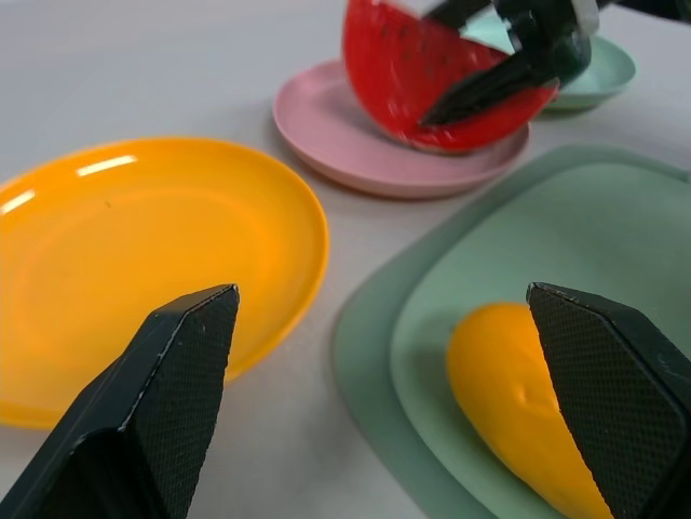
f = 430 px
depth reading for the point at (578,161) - 12.4 inches.
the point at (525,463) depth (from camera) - 5.4 inches.
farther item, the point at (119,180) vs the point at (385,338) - The point at (119,180).
